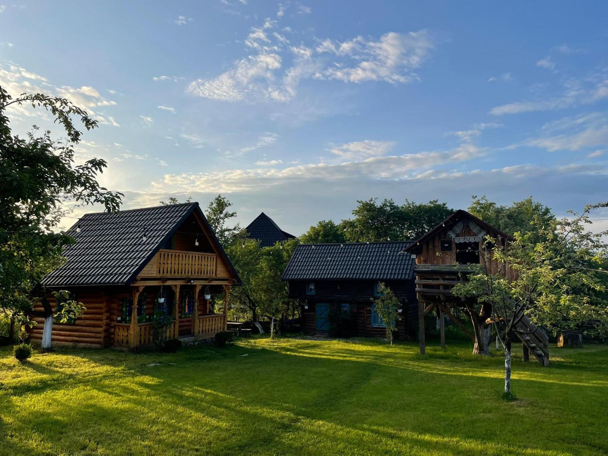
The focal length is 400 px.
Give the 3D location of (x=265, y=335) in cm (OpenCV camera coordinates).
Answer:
(-263, 739, 2783)

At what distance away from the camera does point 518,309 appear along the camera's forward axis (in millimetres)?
10906

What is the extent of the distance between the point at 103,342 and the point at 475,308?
669 inches

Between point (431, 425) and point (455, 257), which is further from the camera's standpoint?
point (455, 257)

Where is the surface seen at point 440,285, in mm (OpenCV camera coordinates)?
(6284, 2647, 18641)

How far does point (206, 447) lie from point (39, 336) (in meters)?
14.6

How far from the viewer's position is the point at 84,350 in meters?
16.2

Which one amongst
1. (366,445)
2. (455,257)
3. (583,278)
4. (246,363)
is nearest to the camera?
(366,445)

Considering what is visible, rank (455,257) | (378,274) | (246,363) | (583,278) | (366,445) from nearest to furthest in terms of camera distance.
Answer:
(366,445) → (583,278) → (246,363) → (455,257) → (378,274)

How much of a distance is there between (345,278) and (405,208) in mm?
24559

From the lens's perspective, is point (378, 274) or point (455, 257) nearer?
point (455, 257)

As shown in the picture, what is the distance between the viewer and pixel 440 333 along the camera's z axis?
25062 mm

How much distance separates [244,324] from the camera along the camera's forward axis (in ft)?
96.3

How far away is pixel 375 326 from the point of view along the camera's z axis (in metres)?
26.6

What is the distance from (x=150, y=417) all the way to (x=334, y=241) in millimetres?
36692

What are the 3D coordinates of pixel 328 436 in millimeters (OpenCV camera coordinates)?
(487, 4153, 8031)

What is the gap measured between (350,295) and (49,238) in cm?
2195

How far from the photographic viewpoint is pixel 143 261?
16.0 m

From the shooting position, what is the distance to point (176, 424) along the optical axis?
845 cm

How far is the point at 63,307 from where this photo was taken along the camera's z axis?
1698 cm

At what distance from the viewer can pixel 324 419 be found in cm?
909

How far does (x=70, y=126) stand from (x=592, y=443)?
1305 centimetres

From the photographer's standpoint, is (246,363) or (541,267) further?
(246,363)
